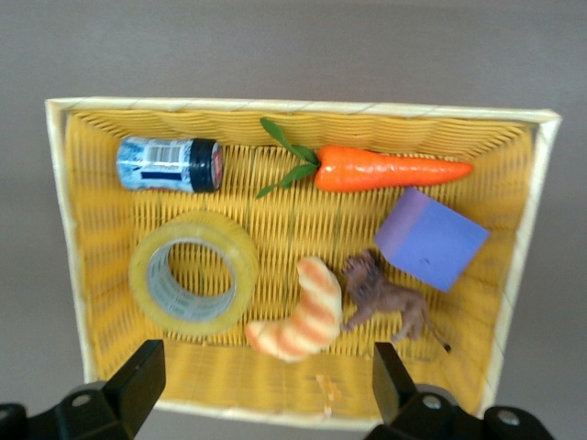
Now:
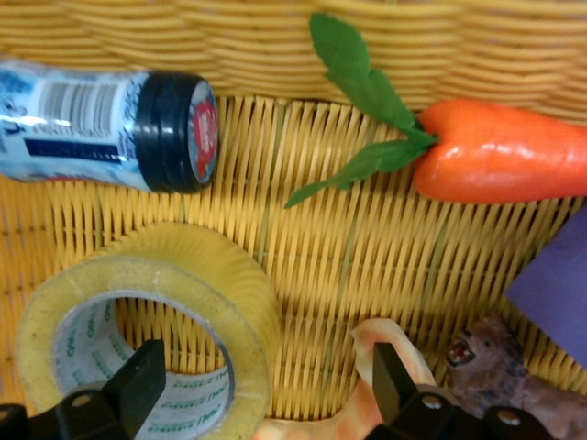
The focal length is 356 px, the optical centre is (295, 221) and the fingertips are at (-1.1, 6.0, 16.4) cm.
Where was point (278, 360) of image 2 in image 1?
[258, 284]
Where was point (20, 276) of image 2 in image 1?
[118, 243]
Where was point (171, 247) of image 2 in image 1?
[201, 219]
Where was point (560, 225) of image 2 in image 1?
[396, 201]
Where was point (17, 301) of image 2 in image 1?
[117, 255]
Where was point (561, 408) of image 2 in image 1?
[401, 294]
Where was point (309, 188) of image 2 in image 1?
[267, 188]
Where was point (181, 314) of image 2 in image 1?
[204, 258]
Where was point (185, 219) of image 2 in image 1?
[206, 208]
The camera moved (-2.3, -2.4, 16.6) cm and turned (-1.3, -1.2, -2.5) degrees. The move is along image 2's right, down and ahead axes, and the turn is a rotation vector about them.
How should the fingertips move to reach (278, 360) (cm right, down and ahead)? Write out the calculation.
In image 1: (258, 284)
Lens distortion: small
Without the rotation = (258, 284) rotated by (1.3, 1.2, 2.5) degrees = (263, 274)
Parallax in y = 274 - 360 = -86 px
Pixels from centre = 274 - 221 = 53 px
Depth = (focal length * move down - pixels from centre * move ahead) / parallax = (356 * (-2.4) - 53 * 16.6) / (-86) = (-854.4 - 879.8) / (-86) = -1734.2 / (-86) = 20.2 cm
Right of the camera = (x - centre x) * depth / focal length = (278 - 295) * 20.2 / 356 = -1.0 cm
Down from the camera = (y - centre y) * depth / focal length = (360 - 221) * 20.2 / 356 = 7.9 cm
From the fingertips = (right, down, depth) - fingertips = (-1.0, 7.9, 20.2) - (-1.1, 6.0, 16.4) = (0.1, 1.9, 3.8) cm
If I closed now, would that point be between the fingertips? no
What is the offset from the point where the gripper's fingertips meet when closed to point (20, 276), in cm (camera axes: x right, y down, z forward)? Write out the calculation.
In image 1: (118, 243)
Lens distortion: small
Without the rotation = (118, 243) rotated by (1.3, 1.2, 2.5) degrees = (127, 227)
Parallax in x = 127 - 20 = 107 px
Pixels from centre = 127 - 295 = -168 px
Depth = (focal length * move right - pixels from centre * move ahead) / parallax = (356 * (-2.3) - (-168) * 16.6) / 107 = (-818.8 - (-2788.8)) / 107 = 1970 / 107 = 18.4 cm
Right of the camera ≈ -14.4 cm
Down from the camera ≈ 2.9 cm
From the fingertips = (right, down, depth) - fingertips = (-14.4, 2.9, 18.4) - (-1.1, 6.0, 16.4) = (-13.3, -3.1, 2.0) cm
If I closed now, would that point be between the fingertips? no
